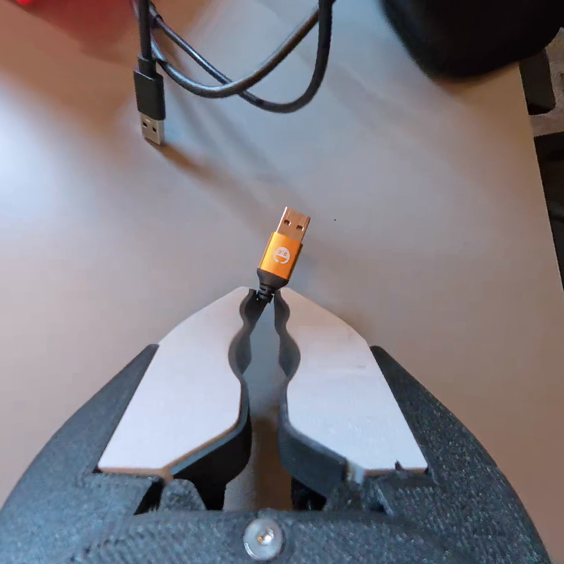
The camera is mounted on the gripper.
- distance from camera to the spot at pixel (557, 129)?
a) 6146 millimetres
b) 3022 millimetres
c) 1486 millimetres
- c
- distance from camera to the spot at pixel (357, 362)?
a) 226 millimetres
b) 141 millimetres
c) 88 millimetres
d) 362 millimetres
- c
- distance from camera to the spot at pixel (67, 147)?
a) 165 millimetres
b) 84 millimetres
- a
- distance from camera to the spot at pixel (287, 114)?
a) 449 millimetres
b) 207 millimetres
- b
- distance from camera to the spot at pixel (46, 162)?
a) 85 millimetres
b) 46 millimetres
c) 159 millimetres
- c
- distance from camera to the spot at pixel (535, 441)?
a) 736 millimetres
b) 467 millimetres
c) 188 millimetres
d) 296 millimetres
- c
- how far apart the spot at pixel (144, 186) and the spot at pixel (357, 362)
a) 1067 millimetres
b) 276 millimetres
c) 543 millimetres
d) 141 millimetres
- d
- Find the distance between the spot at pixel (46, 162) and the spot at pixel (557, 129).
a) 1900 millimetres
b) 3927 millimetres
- a
